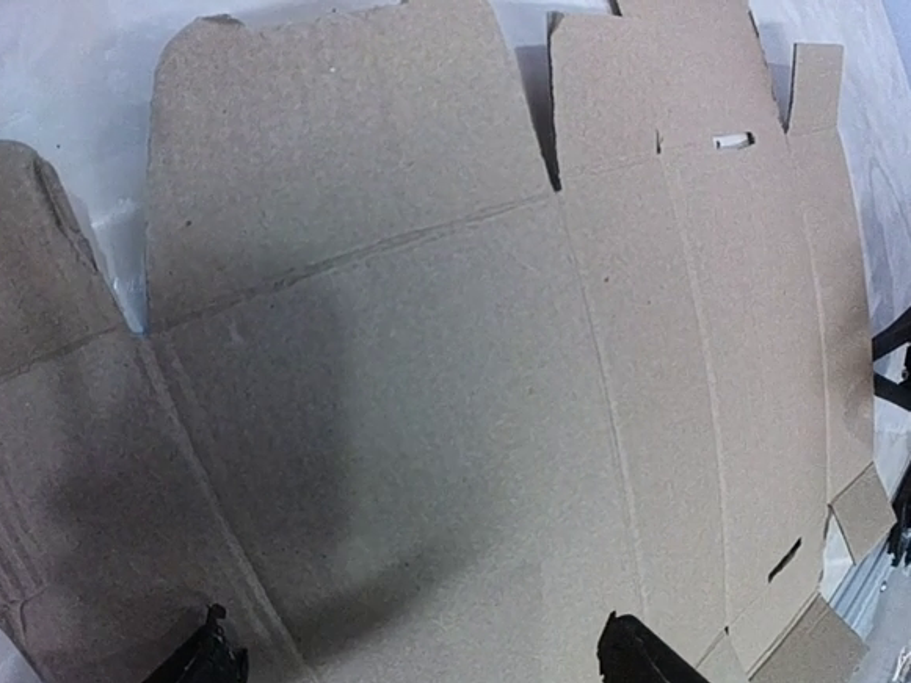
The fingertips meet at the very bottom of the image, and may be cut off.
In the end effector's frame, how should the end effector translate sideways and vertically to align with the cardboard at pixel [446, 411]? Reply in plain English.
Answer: Aligning the claw with the cardboard at pixel [446, 411] in the tool frame takes 0.6 cm right and 3.1 cm up.
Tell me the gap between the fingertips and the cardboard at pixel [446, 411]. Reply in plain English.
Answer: The cardboard at pixel [446, 411] is located 4.8 cm from the end effector's fingertips.
